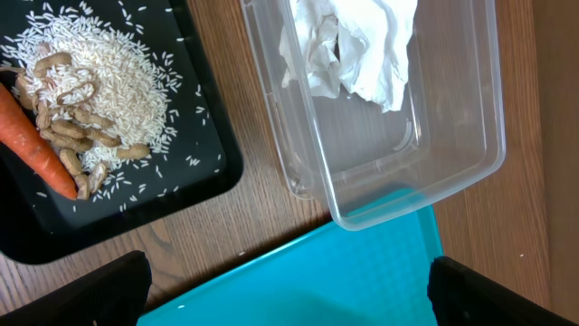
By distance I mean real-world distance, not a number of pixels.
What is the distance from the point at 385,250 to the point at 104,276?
0.35 metres

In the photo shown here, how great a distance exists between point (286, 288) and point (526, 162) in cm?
40.6

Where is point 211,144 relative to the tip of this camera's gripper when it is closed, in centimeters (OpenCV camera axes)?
(-7.6, -5.3, 18.9)

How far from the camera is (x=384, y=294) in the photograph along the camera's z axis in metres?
0.38

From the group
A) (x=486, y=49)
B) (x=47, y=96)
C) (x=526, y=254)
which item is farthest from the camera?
(x=526, y=254)

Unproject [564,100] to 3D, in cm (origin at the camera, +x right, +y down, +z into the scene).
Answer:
(38.0, -8.9, 40.4)

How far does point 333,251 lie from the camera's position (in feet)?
1.13

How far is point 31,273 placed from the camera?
25.0 centimetres

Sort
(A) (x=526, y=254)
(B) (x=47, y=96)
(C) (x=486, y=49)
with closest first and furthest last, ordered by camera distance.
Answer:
(B) (x=47, y=96), (C) (x=486, y=49), (A) (x=526, y=254)

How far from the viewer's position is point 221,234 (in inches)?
11.82

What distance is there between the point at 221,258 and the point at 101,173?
0.14 meters

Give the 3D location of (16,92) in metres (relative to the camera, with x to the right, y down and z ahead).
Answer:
(-0.212, -0.055, 0.225)

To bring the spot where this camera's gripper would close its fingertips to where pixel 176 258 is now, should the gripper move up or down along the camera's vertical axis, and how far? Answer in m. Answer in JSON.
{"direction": "down", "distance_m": 0.059}

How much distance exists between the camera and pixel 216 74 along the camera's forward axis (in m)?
0.28

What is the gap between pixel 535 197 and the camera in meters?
0.46

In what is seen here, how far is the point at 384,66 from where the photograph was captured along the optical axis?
0.870 feet

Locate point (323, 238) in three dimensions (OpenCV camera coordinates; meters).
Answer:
(0.038, 0.086, 0.339)

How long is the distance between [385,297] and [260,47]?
33.9 cm

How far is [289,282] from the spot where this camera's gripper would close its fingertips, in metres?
0.26

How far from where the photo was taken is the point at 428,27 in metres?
0.31

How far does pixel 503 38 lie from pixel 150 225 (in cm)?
49.6

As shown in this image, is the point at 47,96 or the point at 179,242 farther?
the point at 179,242

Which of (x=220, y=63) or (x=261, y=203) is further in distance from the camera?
(x=261, y=203)

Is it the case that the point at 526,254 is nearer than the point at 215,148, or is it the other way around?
the point at 215,148

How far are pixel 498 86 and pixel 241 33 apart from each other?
24.3 centimetres

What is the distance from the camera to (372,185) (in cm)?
34.8

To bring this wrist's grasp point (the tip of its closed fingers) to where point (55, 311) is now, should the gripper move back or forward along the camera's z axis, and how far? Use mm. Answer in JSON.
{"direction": "back", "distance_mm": 37}
